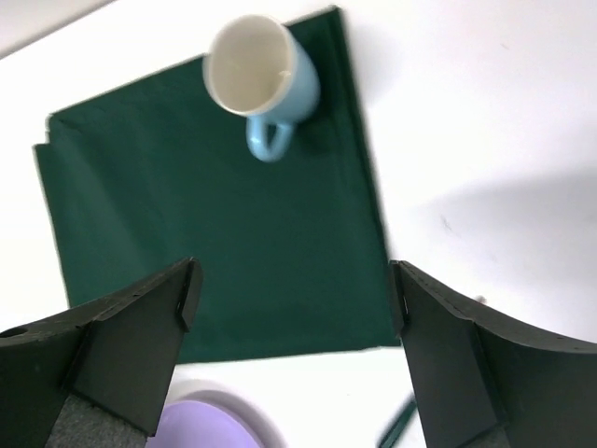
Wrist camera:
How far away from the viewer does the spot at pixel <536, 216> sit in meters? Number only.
0.329
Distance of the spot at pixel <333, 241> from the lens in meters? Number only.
0.388
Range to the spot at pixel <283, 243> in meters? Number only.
0.408
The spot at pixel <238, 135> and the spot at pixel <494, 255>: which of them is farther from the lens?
spot at pixel <238, 135>
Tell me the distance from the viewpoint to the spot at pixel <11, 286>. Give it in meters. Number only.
0.575
